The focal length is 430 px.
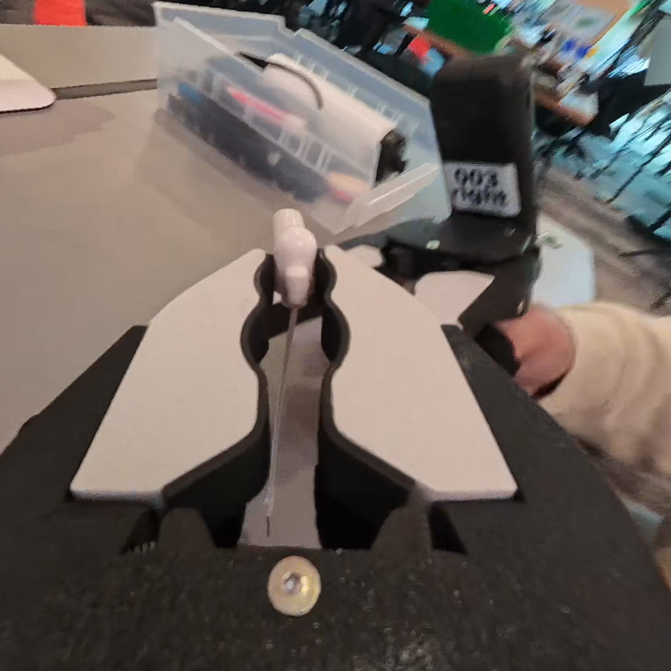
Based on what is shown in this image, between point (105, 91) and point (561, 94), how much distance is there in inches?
60.20

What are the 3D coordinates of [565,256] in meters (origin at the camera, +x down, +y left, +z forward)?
(-0.115, -0.312, 0.617)

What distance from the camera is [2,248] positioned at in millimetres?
253

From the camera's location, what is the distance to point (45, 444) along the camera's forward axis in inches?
2.66

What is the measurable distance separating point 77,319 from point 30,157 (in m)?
0.180

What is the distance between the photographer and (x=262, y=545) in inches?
8.43

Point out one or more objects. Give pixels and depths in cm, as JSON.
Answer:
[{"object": "white plastic handle", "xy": [294, 251], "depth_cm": 11.6}]

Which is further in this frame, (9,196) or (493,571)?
(9,196)

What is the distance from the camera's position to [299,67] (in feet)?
1.703

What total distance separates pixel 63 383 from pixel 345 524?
0.537 feet

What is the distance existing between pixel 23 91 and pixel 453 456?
50.3 cm

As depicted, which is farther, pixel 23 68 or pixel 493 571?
pixel 23 68

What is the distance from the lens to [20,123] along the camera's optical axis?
33.8 cm

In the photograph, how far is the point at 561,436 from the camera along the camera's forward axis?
7.6 centimetres

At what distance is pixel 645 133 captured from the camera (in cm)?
466.6

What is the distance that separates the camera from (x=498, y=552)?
6.1 cm

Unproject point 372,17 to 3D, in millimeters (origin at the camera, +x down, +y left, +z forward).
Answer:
(-1402, -153, 1758)

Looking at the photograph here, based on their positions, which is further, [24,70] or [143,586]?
[24,70]
